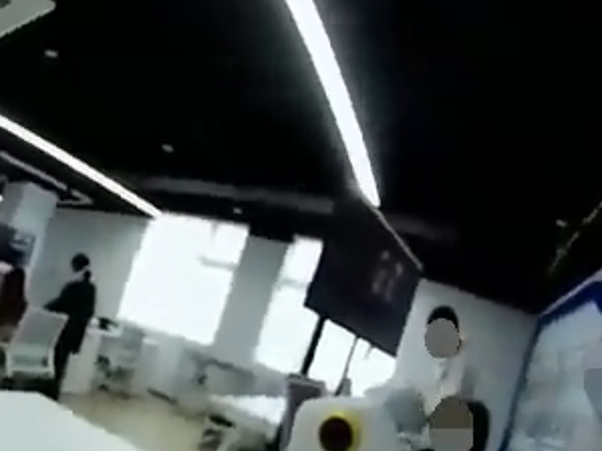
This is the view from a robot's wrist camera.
How far does the camera sit from the point at (272, 63)? Measure in m. Just the number. 2.68
How far does the camera sit from the point at (176, 184)? Measure in m. Just the number. 4.73
How far does the camera sit from the point at (584, 325)? Measure in m. Just the number. 2.61
How far does the camera sit from the point at (164, 311)? Measure in m. Just the number. 4.95
How far does the camera sit from the point at (81, 218)? Measure in m. Just the number. 5.77
How far does the camera sit from the point at (298, 105)? Measure in m. Just the number. 3.09
Estimate how far from the lens the point at (196, 226) is. Measure in m. Just the number. 5.41
